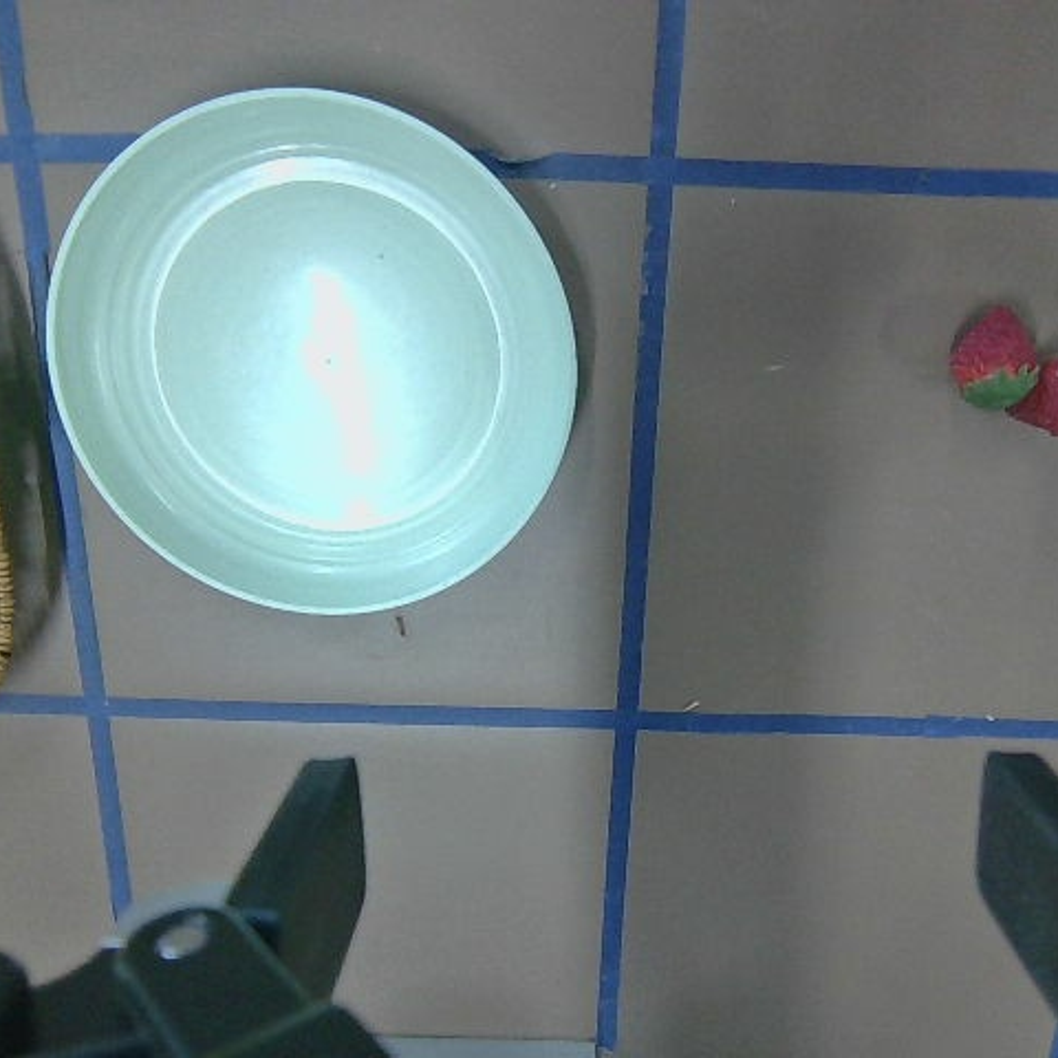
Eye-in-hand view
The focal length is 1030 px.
Suppose a half-photo thumbnail must exclude the strawberry at x=990, y=362. Which half, right or left, should it show?
Answer:
Left.
Is it a mistake to try to cover the strawberry at x=990, y=362 with a cloth cut exactly to the outline of the plate at x=316, y=362?
Answer:
No.
Turning the image 90 degrees counterclockwise, in which half would the strawberry at x=990, y=362 land, bottom or top?
Answer:
Top.
Where would the plate at x=316, y=362 land, top or bottom, once the image is given a quarter-turn counterclockwise?
Answer:
Bottom.
